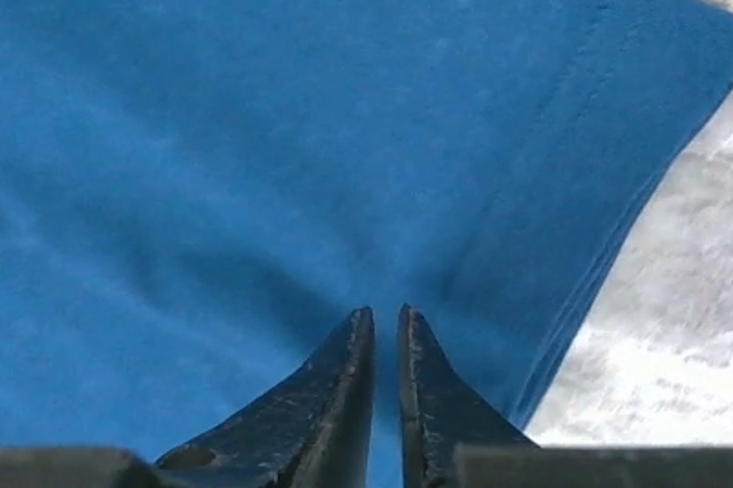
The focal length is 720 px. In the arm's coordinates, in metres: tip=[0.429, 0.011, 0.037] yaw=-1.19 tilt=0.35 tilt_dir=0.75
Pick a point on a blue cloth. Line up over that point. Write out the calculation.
Blue cloth: at (178, 88)
Where the gripper would land: (398, 273)
Gap right in the image ≈ -0.047 m
Gap up in the image ≈ 0.042 m
Image right, in the arm's axes = (cos(yaw), sin(yaw)) = (cos(-1.19), sin(-1.19)) = (0.372, -0.928)
Image up, in the arm's axes = (-sin(yaw), cos(yaw)) = (0.928, 0.372)
Move = gap right · image right + gap up · image up = -0.047 · (0.372, -0.928) + 0.042 · (0.928, 0.372) = (0.021, 0.059) m
New position = tip + move = (0.429, 0.011) + (0.021, 0.059) = (0.450, 0.070) m
Distance to move = √(0.021² + 0.059²) = 0.063 m
Lined up before moving (within 0.02 m)? 0.063 ≥ 0.02, so no
